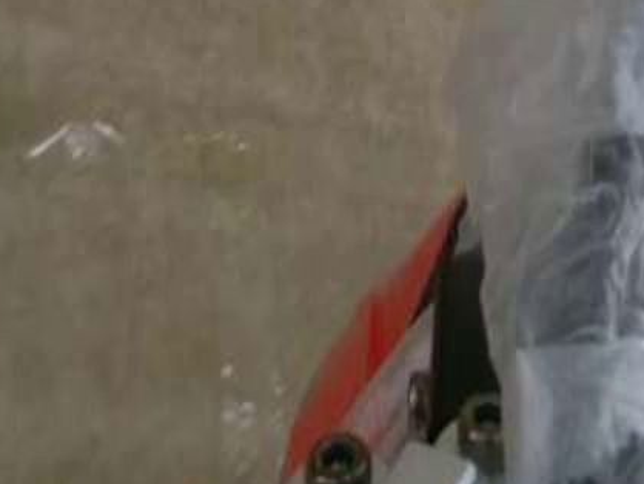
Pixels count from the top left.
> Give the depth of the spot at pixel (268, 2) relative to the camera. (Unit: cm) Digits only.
65.2
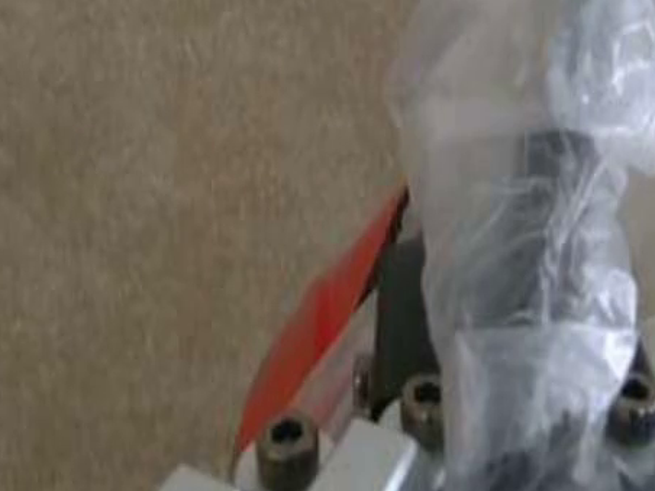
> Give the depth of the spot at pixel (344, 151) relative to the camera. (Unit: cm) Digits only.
62.5
